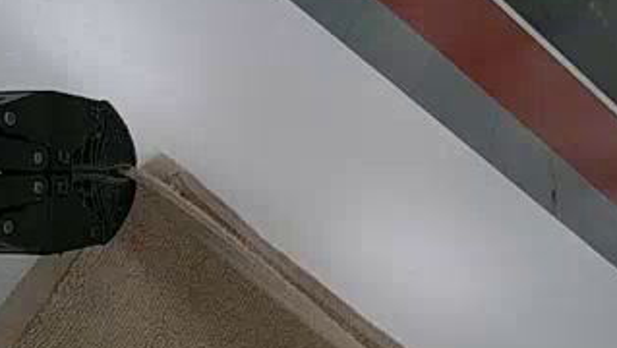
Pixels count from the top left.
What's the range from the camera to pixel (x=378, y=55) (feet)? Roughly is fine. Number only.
6
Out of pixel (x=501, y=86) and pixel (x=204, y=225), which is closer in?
pixel (x=204, y=225)
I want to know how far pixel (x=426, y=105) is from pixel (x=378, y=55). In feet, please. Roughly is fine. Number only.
1
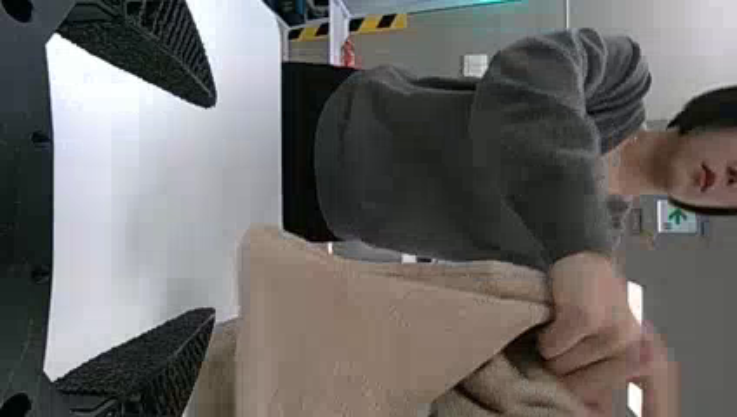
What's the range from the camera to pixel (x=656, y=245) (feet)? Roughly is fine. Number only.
10
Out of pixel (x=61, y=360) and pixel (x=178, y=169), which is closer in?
pixel (x=61, y=360)
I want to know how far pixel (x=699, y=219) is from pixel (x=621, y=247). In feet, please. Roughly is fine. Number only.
5
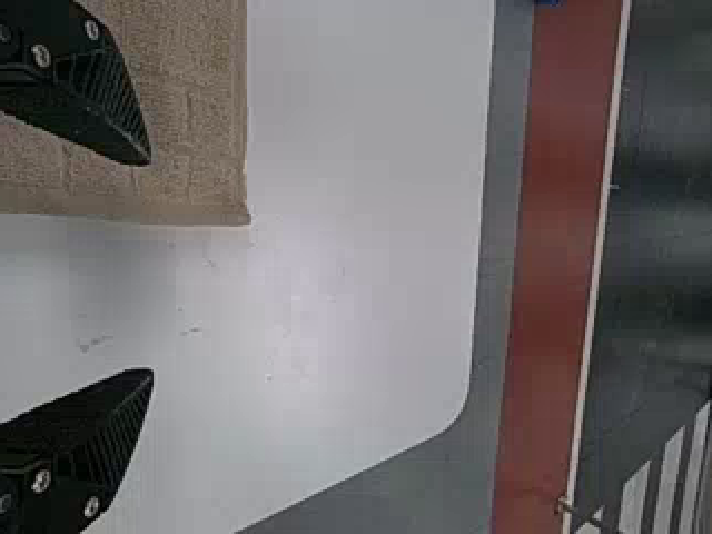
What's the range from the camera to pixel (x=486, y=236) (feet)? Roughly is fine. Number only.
6
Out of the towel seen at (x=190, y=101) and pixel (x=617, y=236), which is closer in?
towel seen at (x=190, y=101)
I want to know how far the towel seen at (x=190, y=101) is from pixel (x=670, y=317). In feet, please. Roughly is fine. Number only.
15
